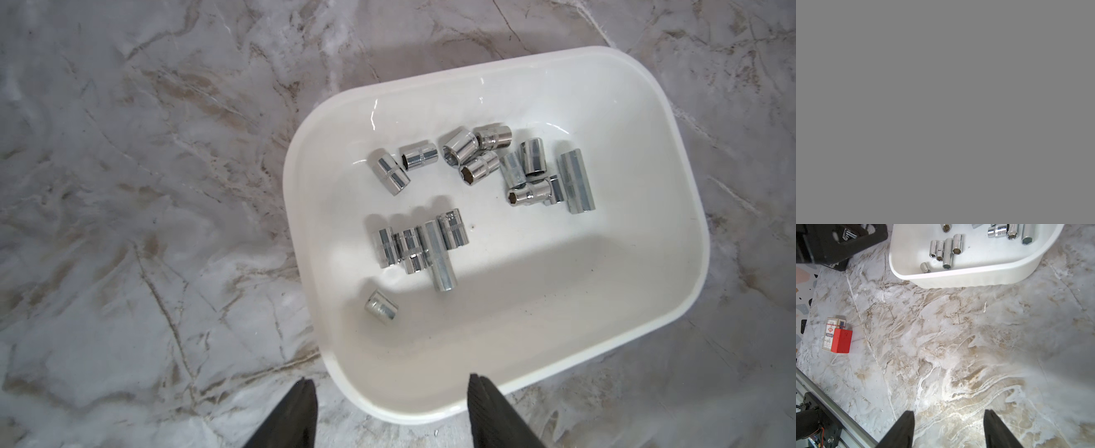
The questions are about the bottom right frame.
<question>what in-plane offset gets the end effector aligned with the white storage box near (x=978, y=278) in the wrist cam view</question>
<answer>right by 3.8 cm; up by 7.9 cm</answer>
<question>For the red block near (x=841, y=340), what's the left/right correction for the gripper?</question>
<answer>left by 28.4 cm</answer>
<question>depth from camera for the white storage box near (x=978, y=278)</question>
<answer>18.5 cm</answer>
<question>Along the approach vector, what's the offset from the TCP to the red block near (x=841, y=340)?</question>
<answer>24.6 cm</answer>
